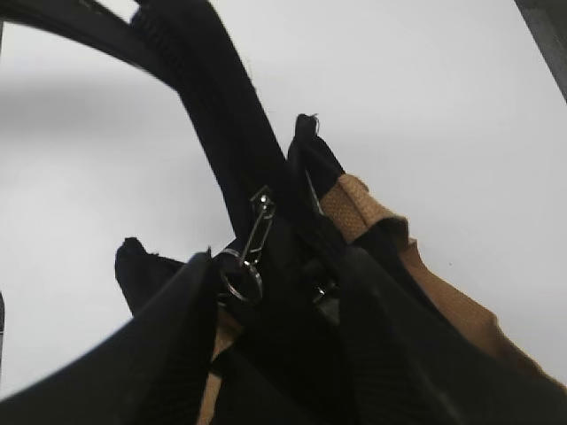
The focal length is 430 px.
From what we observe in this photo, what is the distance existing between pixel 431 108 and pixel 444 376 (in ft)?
1.34

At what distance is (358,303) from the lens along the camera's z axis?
0.10 m

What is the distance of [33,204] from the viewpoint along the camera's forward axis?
375mm

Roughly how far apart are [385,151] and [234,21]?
0.722ft

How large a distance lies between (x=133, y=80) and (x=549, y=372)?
445mm

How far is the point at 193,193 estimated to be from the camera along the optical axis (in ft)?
1.27

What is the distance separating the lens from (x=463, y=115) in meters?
0.44

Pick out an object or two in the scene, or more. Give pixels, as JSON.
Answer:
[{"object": "ring", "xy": [241, 282]}]

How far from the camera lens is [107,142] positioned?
404 mm

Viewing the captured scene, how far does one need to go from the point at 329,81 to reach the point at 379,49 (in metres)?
0.07

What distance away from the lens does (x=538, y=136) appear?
0.43m

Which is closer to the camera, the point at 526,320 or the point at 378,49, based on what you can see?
the point at 526,320

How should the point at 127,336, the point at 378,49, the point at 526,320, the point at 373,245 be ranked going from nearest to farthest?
the point at 127,336 < the point at 373,245 < the point at 526,320 < the point at 378,49

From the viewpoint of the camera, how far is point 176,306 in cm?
8.8

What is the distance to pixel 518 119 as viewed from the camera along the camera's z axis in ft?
1.44

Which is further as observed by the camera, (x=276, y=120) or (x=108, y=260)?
(x=276, y=120)

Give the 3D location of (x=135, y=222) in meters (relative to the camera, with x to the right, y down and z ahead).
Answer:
(-0.128, 0.022, 0.373)

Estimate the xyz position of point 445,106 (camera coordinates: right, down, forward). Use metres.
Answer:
(0.161, -0.091, 0.441)
